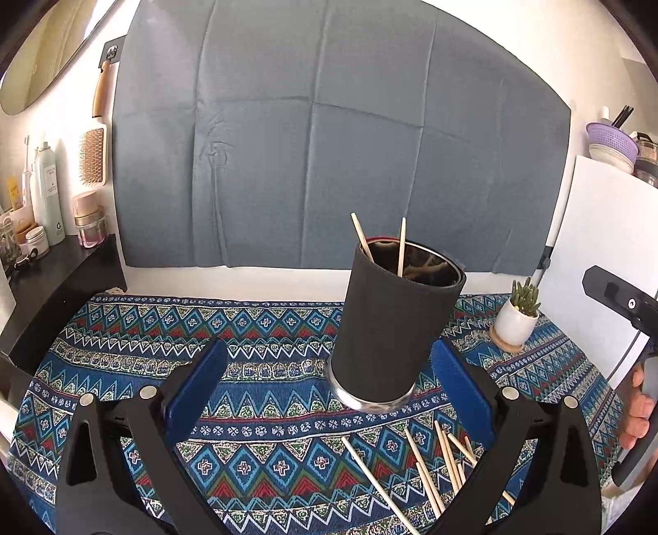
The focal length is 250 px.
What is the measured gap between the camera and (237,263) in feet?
1.529

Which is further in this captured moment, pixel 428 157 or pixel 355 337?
pixel 428 157

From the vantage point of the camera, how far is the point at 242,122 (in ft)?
1.133

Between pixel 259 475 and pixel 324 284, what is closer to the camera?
pixel 259 475

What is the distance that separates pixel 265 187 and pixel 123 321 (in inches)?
12.59

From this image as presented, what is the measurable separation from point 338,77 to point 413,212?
294 millimetres

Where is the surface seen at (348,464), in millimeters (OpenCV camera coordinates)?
(20, 186, 187)

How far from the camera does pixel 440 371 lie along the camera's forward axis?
0.097 m

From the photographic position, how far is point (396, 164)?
42.5 cm

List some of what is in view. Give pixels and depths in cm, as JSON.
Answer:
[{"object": "patterned cloth", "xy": [263, 448], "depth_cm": 19.0}]

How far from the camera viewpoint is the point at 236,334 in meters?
0.321

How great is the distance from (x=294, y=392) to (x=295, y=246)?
282mm

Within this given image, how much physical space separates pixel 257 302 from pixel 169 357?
16.6 centimetres

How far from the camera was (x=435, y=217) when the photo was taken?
49.2cm

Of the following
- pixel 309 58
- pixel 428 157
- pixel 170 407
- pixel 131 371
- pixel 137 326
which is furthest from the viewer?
pixel 428 157

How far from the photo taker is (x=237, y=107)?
1.083 ft

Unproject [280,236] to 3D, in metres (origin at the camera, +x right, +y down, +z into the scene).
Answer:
(-0.086, -0.059, 0.456)

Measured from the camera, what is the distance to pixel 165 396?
6.2 centimetres
